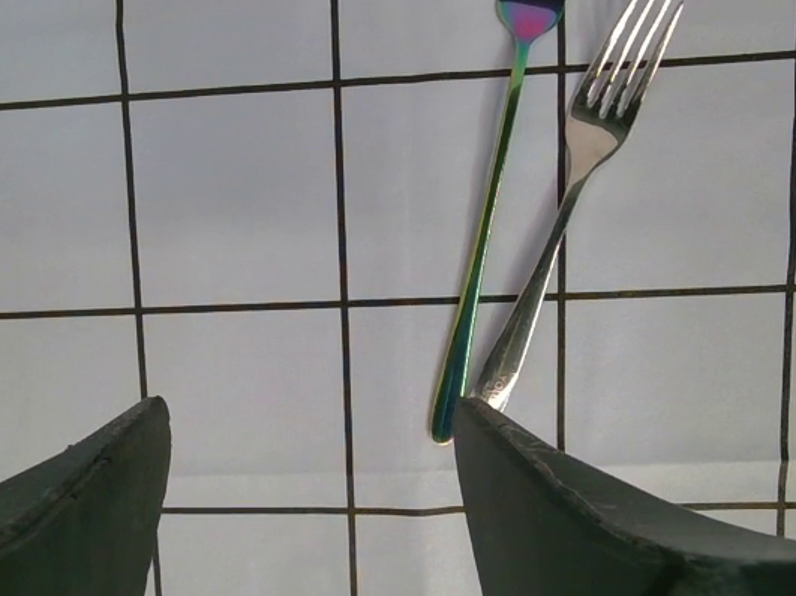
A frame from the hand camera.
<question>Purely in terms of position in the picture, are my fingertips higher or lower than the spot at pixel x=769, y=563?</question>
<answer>higher</answer>
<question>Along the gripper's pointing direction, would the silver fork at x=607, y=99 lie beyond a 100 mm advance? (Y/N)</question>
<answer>Y</answer>
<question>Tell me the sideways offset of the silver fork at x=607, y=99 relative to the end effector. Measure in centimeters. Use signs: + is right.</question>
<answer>10.8</answer>
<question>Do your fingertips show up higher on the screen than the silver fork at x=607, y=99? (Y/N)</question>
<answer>N</answer>
